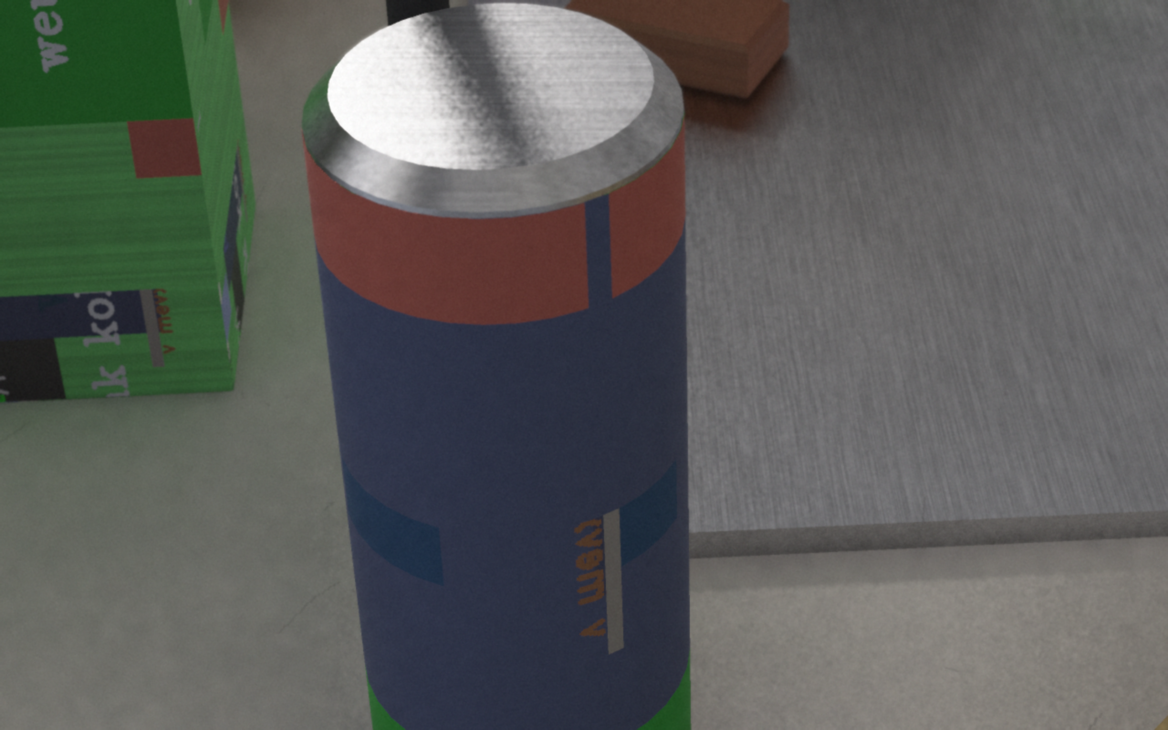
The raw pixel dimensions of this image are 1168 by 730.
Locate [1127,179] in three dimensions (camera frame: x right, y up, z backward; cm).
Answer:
(12.0, 4.1, -55.0)

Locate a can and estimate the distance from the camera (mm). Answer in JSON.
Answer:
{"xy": [509, 367], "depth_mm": 339}

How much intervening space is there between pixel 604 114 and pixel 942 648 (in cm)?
15.0

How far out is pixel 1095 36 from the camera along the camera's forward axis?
60.2cm

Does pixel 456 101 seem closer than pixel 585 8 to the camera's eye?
Yes

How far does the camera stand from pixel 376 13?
2.087 ft

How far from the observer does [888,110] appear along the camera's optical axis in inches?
22.72

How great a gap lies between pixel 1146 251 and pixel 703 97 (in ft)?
0.38

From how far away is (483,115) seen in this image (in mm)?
335

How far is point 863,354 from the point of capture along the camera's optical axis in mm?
502

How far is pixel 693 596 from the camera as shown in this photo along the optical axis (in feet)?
1.49

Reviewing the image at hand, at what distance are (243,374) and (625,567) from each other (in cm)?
16.8

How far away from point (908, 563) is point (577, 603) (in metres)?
0.11

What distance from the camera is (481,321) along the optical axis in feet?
1.10

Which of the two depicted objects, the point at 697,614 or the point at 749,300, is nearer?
the point at 697,614

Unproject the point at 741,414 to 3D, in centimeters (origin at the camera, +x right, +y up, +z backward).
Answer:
(3.1, -1.0, -48.8)

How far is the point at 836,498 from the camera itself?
46.6 centimetres

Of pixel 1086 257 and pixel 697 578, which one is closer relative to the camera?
pixel 697 578
